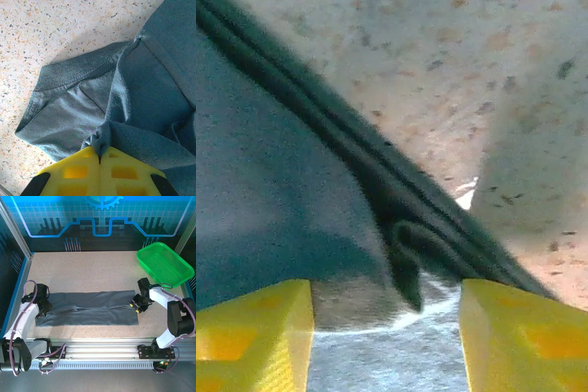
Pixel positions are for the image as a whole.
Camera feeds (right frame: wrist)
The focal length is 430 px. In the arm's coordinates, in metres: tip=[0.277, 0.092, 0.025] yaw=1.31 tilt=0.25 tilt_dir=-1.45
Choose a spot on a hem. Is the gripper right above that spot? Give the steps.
Hem: pixel (300, 113)
Going straight down, the gripper lands at: (394, 270)
Gap right in the image: about -0.021 m
Gap up in the image: about 0.037 m
Image right, in the arm's axes = (cos(yaw), sin(yaw)) = (cos(1.31), sin(1.31)) = (0.258, 0.966)
Image up, in the arm's axes = (-sin(yaw), cos(yaw)) = (-0.966, 0.258)
Move = gap right * image right + gap up * image up = -0.021 * (0.258, 0.966) + 0.037 * (-0.966, 0.258) = (-0.041, -0.011) m
New position = tip + move = (0.277, 0.092) + (-0.041, -0.011) = (0.236, 0.081) m
Distance to move = sqrt((-0.041)^2 + (-0.011)^2) = 0.042 m
Lined up (within 0.02 m)? 0.042 >= 0.02, so no
